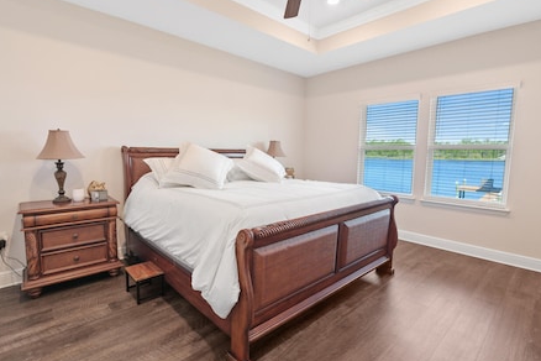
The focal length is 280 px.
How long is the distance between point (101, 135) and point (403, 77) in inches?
155

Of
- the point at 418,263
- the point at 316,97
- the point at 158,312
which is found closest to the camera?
the point at 158,312

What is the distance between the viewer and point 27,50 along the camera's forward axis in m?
2.50

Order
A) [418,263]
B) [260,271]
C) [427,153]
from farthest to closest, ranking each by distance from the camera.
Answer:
[427,153], [418,263], [260,271]

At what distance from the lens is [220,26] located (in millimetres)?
3165

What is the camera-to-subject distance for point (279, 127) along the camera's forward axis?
4.87 m

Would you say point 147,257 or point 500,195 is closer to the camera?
point 147,257

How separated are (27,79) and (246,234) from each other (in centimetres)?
260

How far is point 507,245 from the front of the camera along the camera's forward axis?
3.28m

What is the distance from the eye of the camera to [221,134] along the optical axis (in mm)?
4048

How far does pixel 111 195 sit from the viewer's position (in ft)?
10.2

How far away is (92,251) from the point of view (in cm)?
259

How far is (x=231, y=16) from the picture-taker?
300 cm

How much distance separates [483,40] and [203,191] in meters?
3.65

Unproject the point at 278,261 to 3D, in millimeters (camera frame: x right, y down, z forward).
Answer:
(46, 506, 1772)

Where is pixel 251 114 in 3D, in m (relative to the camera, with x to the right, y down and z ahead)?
(-0.31, -1.05, 4.41)

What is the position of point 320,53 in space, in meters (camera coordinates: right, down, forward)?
(0.71, -1.83, 4.00)

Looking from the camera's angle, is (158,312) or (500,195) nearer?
(158,312)

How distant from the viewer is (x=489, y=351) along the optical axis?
1845 mm

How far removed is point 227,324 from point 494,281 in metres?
2.73

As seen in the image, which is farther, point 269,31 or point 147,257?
point 269,31

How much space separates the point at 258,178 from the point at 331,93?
2.40 meters

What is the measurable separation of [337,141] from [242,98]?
178cm
